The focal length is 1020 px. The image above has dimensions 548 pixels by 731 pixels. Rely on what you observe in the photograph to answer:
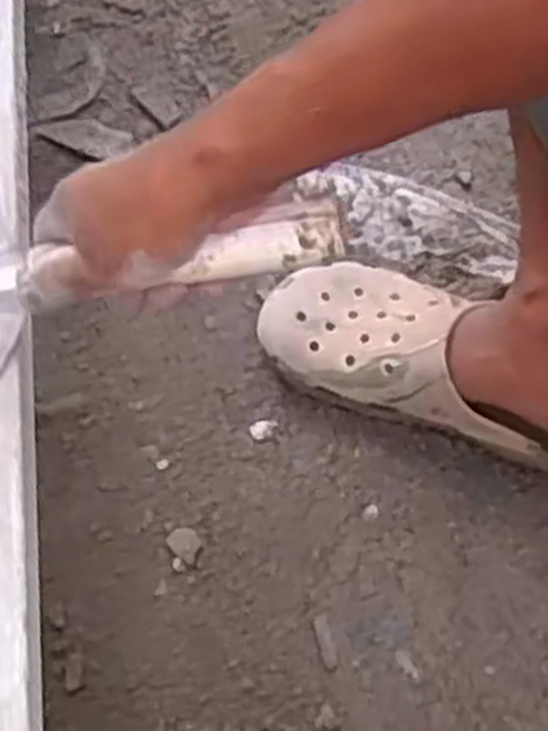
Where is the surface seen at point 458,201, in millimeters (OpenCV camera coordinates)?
(151, -137, 849)

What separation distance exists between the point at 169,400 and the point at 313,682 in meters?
0.227

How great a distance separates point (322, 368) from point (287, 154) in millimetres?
329

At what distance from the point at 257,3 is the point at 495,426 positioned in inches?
17.71

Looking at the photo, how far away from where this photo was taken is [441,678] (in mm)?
742

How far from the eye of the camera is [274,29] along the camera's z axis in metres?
0.906

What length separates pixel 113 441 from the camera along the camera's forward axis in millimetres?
778

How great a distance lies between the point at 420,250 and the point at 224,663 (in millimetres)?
355

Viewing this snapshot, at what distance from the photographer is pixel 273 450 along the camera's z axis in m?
0.780

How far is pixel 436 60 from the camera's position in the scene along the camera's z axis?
0.397 metres

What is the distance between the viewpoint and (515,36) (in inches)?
15.30

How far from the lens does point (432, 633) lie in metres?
0.751

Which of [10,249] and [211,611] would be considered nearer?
[10,249]

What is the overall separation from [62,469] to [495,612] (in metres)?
0.331

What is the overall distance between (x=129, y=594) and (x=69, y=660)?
2.39 inches

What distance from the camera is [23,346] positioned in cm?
57.3

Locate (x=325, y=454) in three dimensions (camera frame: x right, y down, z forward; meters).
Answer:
(0.037, 0.066, 0.781)

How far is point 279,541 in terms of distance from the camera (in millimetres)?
757

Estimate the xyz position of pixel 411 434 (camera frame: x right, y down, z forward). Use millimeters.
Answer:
(103, 50, 790)
